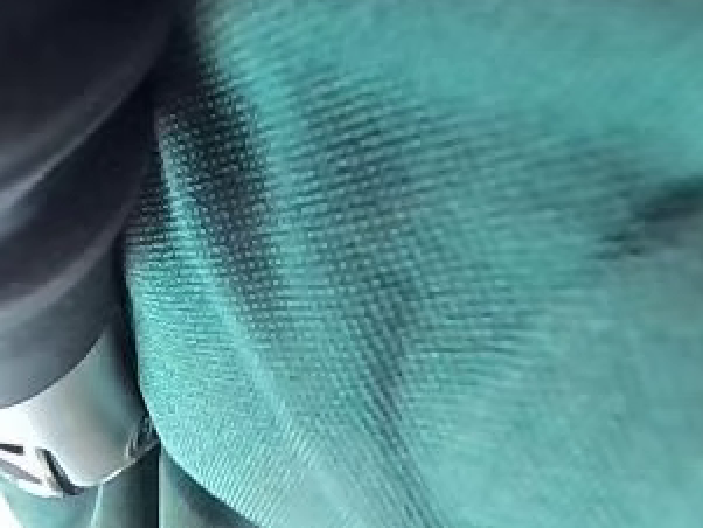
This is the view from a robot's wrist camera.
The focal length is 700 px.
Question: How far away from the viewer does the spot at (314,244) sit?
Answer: approximately 0.07 meters

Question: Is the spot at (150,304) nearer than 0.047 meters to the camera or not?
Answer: no

